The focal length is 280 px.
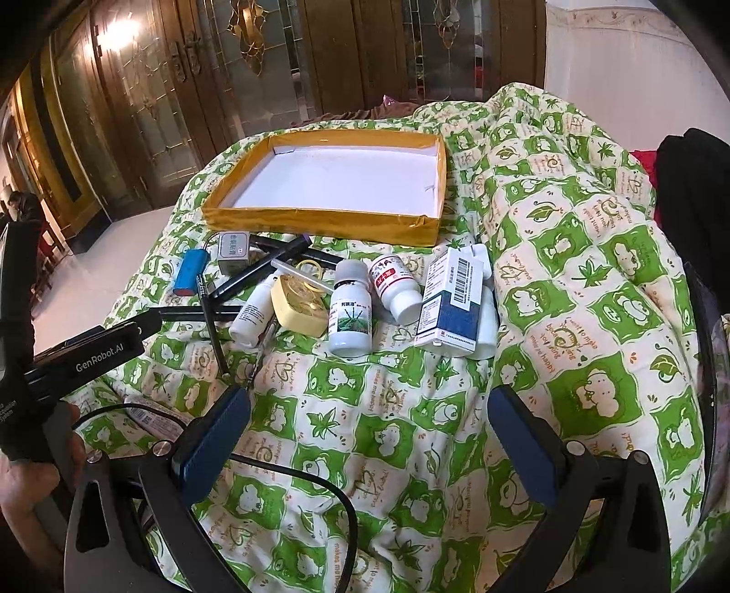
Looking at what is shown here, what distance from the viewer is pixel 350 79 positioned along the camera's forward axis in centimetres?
88.5

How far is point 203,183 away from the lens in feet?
1.306

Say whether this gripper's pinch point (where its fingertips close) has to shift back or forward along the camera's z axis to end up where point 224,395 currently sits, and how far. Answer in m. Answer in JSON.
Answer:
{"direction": "back", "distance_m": 0.042}

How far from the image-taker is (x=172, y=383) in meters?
0.221

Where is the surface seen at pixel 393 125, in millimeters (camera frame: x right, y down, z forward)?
(47, -328, 426)

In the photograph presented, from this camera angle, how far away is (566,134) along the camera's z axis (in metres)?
0.253

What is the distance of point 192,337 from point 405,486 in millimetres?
236

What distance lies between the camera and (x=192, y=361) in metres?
0.236

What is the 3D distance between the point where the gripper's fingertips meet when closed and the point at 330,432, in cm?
8.0

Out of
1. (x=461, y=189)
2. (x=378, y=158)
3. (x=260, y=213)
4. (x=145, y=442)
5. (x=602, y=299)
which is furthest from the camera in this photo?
(x=378, y=158)

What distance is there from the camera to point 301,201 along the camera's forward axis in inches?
14.31

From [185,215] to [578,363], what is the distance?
53.1cm

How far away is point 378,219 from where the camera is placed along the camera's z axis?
0.919ft

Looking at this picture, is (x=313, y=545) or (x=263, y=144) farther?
(x=263, y=144)

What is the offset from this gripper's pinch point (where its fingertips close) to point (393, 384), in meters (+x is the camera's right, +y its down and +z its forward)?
(0.019, 0.022, 0.080)

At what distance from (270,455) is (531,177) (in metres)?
0.329

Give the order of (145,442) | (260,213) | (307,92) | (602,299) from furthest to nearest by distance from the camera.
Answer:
(307,92)
(260,213)
(145,442)
(602,299)

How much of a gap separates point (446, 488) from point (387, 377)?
0.316 feet

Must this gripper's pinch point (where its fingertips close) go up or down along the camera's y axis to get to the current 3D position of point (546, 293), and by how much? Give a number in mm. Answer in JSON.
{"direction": "up", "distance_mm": 46}

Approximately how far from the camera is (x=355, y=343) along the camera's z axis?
20.8 centimetres

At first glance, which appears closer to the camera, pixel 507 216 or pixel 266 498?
pixel 266 498

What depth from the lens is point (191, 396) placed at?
21.3cm

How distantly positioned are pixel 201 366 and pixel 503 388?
256mm

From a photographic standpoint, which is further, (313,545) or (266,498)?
(266,498)

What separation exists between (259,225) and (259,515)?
0.312 meters

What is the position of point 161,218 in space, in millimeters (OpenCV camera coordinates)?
(-1410, -619, 1474)

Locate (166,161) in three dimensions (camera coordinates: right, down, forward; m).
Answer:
(-1.301, -0.950, 1.283)
